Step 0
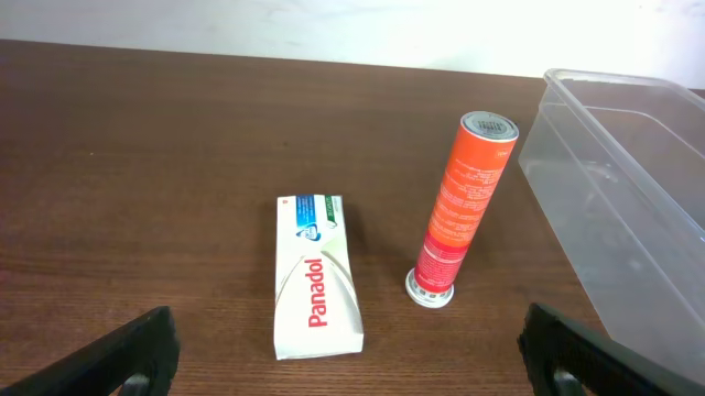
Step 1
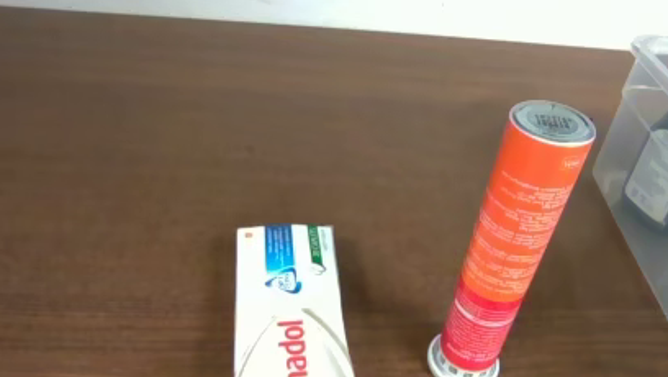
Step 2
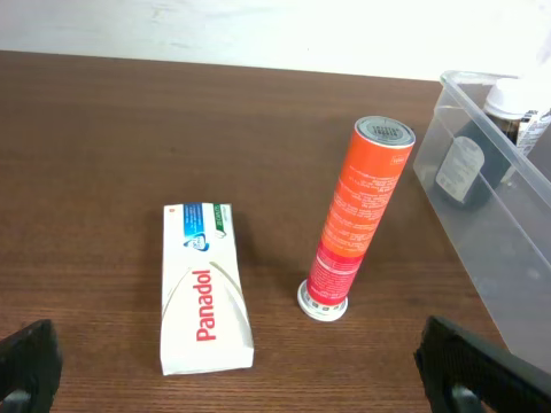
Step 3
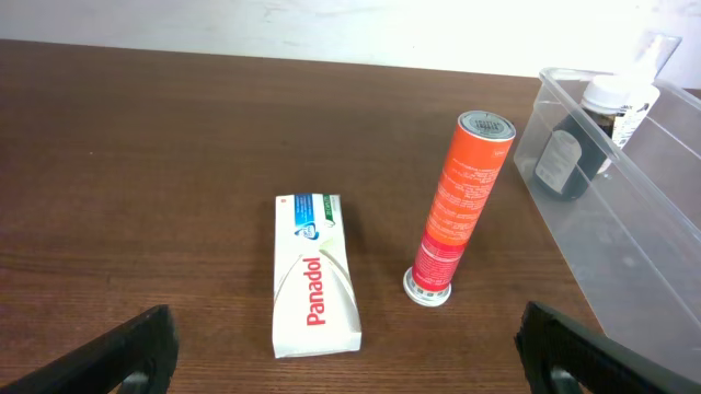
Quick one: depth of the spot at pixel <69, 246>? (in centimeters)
Approximately 26.3 cm.
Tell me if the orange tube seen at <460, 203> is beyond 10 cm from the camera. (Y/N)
Y.
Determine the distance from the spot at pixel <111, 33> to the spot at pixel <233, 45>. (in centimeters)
Approximately 17.9 cm.
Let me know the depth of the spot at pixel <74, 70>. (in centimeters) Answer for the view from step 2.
Approximately 48.5 cm.
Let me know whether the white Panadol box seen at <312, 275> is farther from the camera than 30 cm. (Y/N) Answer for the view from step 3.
N.
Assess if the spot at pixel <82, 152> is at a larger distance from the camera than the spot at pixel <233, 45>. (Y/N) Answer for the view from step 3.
N.
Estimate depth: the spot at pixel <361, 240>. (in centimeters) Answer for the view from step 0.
Approximately 29.2 cm.
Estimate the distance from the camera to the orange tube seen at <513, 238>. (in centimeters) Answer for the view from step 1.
Approximately 18.6 cm.
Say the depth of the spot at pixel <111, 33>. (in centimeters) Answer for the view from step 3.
Approximately 52.5 cm.
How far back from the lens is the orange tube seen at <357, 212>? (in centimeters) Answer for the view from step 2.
Approximately 19.3 cm.
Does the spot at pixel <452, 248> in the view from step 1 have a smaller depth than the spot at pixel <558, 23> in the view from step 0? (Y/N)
Y.
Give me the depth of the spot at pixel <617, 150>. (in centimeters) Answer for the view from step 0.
Approximately 24.6 cm.
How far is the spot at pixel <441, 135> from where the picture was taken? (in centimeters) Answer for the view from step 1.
Approximately 42.5 cm.
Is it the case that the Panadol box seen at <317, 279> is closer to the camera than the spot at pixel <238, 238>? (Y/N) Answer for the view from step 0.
Y.
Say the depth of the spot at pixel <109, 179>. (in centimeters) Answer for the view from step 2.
Approximately 33.1 cm.
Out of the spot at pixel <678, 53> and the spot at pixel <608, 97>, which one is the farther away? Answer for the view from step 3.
The spot at pixel <678, 53>.
